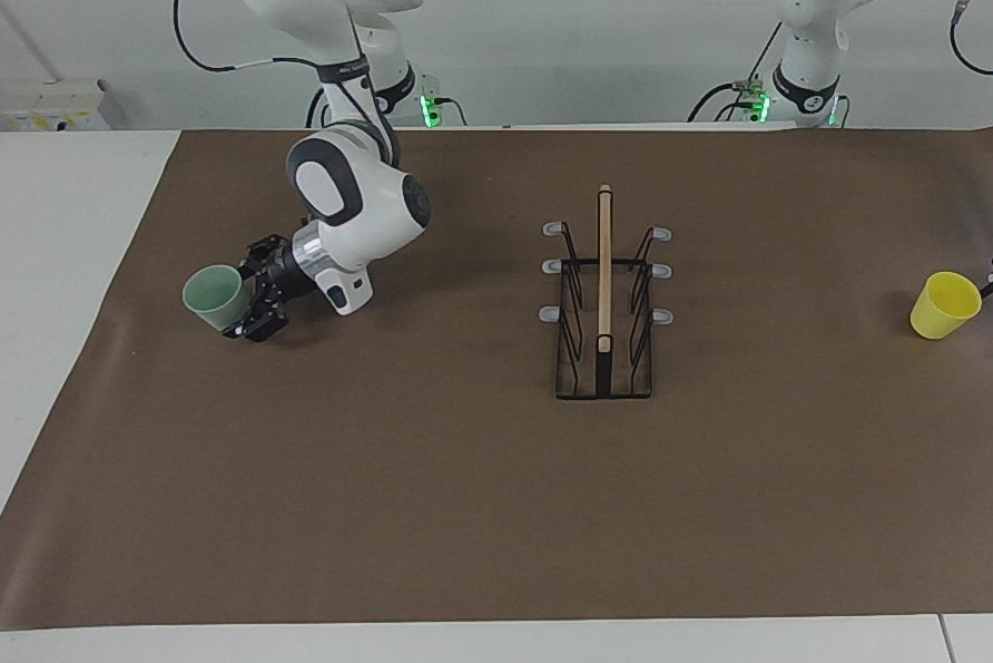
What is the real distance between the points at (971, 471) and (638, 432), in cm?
43.4
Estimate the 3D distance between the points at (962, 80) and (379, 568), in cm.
200.4
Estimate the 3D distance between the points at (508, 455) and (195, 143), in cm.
81.5
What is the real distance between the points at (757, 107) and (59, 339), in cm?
126.1
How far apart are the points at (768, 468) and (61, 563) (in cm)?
86.2
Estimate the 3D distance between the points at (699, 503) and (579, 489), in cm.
15.3
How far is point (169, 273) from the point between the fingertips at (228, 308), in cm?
15.4
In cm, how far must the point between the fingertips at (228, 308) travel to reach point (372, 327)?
19.9
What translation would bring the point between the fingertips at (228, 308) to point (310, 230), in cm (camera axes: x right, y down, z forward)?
15.3, -10.7, -8.7
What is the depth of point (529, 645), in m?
0.77
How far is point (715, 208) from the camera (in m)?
1.14
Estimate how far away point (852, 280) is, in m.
1.06
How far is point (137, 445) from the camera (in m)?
0.89
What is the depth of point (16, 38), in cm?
172.5
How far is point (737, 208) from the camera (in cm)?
114.2
